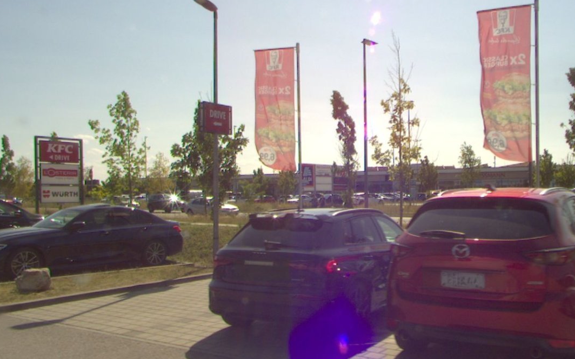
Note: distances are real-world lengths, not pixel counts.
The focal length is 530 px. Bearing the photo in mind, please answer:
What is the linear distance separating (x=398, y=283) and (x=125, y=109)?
20.0 meters

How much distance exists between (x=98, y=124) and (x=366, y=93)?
11.2 meters

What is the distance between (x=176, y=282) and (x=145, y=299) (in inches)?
68.9

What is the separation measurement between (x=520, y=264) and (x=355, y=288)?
2113 mm

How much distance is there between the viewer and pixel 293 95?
17.8 metres

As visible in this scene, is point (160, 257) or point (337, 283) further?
point (160, 257)

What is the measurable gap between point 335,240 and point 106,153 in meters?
18.0

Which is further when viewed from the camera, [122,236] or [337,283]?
[122,236]

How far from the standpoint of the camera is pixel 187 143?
1803 centimetres

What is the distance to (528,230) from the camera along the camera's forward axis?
4244 millimetres

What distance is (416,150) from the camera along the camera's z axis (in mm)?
14653

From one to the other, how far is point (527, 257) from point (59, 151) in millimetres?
30029

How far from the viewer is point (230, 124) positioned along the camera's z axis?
12950 millimetres

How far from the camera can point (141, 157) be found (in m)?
23.4

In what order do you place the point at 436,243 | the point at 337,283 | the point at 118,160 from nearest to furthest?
the point at 436,243 < the point at 337,283 < the point at 118,160

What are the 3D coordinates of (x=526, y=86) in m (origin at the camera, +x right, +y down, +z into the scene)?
(6.26, -2.35, 13.35)

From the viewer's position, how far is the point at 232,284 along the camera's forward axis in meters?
5.94

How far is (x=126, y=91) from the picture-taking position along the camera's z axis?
23093mm

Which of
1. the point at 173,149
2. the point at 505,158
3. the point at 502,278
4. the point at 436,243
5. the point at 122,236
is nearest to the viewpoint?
the point at 502,278

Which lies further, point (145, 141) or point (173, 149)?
point (145, 141)

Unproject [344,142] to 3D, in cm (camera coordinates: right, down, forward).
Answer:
(279, -172, 2574)

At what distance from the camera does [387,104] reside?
45.6 feet

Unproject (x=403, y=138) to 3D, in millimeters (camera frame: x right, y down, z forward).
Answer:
(3262, -1109, 14601)
